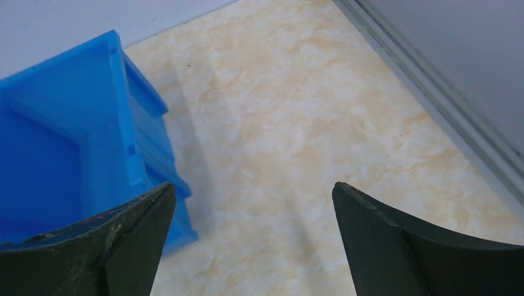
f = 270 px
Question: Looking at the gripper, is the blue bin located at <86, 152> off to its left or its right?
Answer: Left.

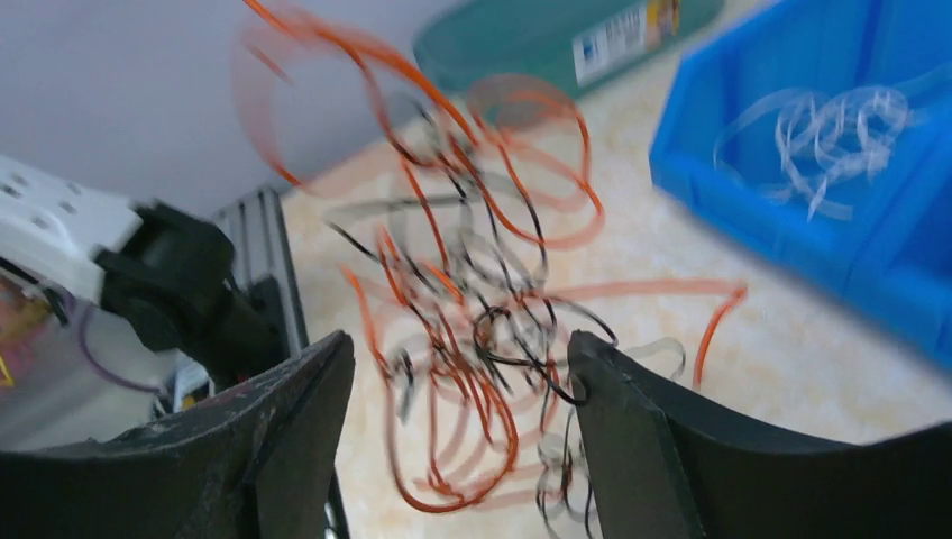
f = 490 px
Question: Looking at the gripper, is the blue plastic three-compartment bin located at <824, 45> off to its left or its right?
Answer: Right.

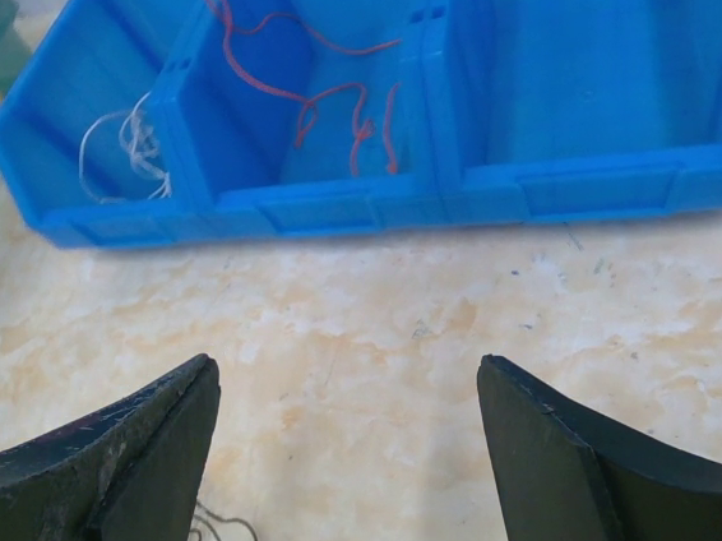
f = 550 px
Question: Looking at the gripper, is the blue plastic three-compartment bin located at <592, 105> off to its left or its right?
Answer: Right.

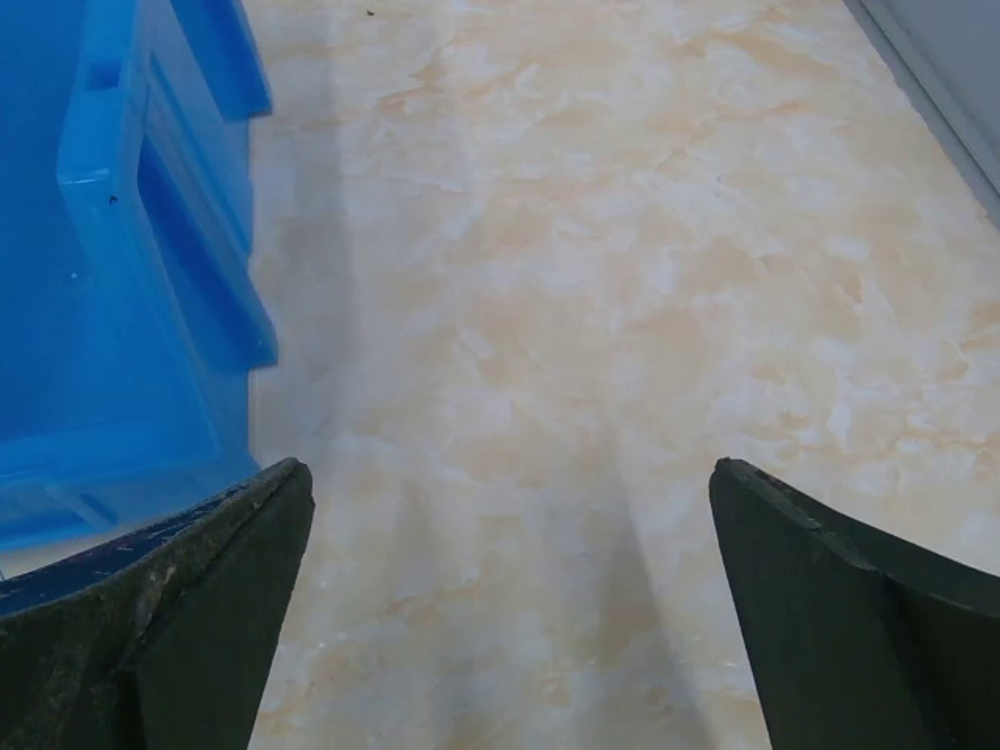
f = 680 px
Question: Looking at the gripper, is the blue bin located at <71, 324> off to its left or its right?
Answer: Left.

